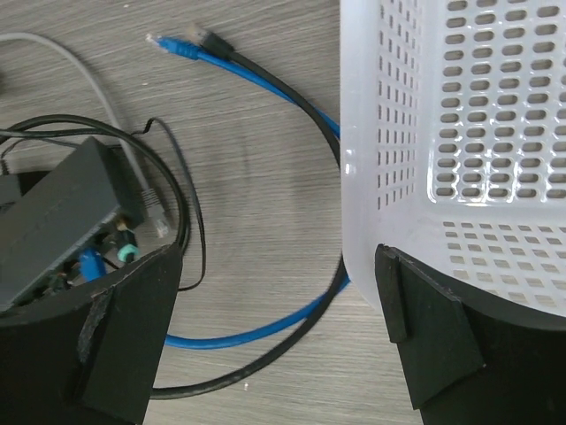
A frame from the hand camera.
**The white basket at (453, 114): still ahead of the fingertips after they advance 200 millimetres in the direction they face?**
nope

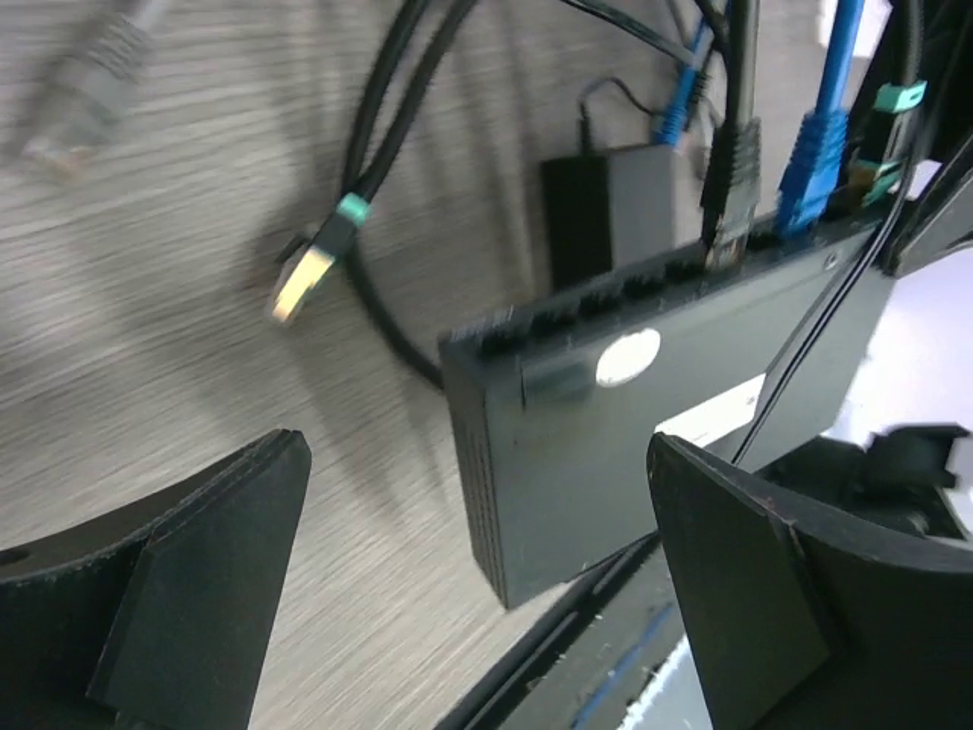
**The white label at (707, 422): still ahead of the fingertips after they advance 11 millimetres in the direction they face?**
yep

